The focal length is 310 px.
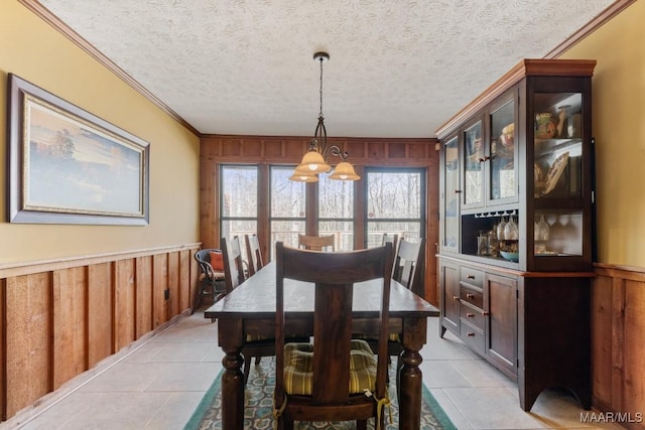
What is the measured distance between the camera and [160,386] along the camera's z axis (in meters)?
2.25

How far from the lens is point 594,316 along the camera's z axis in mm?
1968

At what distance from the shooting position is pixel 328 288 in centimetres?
118

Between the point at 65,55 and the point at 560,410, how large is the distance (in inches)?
156

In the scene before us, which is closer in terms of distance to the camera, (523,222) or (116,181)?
(523,222)

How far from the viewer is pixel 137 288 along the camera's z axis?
2.93m

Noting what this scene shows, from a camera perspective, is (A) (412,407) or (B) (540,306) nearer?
(A) (412,407)

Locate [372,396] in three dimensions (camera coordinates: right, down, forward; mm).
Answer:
(207, 753, 1304)

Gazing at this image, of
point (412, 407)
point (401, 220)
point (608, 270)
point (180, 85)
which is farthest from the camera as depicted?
point (401, 220)

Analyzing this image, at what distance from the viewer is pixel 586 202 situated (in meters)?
1.97

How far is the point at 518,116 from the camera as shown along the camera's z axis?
2.04 m

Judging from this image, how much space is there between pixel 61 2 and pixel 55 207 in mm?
1226

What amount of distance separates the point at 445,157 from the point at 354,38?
1.62 m

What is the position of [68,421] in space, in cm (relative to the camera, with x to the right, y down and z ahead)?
(-150, 121, 185)

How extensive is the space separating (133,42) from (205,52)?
479 mm

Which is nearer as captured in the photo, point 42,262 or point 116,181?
point 42,262

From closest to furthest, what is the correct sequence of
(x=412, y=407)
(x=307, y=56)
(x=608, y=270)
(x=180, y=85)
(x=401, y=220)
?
1. (x=412, y=407)
2. (x=608, y=270)
3. (x=307, y=56)
4. (x=180, y=85)
5. (x=401, y=220)

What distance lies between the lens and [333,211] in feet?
15.5

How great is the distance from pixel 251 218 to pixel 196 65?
8.07 ft

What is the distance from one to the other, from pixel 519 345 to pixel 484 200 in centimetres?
104

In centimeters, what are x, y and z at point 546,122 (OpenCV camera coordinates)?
(148, -61, 207)

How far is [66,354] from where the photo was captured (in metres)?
2.13

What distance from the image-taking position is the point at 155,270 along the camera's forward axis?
3260 millimetres
